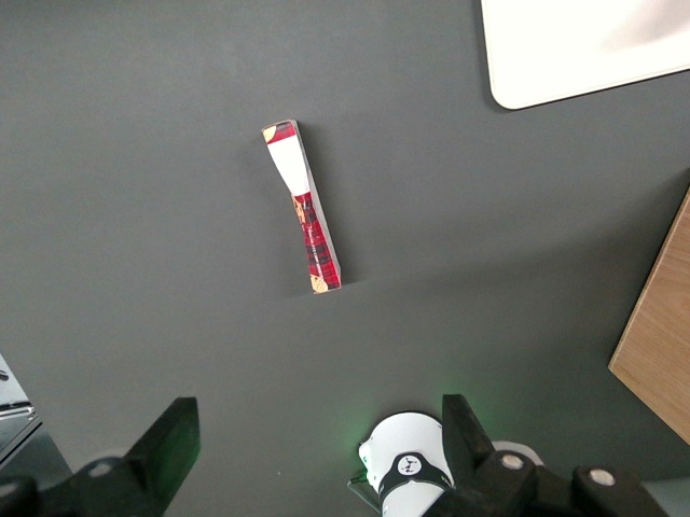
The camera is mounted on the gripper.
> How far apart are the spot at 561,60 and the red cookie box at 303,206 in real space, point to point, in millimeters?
398 millimeters.
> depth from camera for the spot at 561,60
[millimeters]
559 millimeters.
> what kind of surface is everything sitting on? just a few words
a plain dark grey surface
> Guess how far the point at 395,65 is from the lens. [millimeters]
571 millimeters.
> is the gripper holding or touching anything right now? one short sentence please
it doesn't look like it's gripping anything, though a white rounded object with a black band is right by one of its fingers.
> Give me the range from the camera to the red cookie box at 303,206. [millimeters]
560 millimeters.
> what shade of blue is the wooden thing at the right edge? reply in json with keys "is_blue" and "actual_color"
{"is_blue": false, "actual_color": "light brown"}
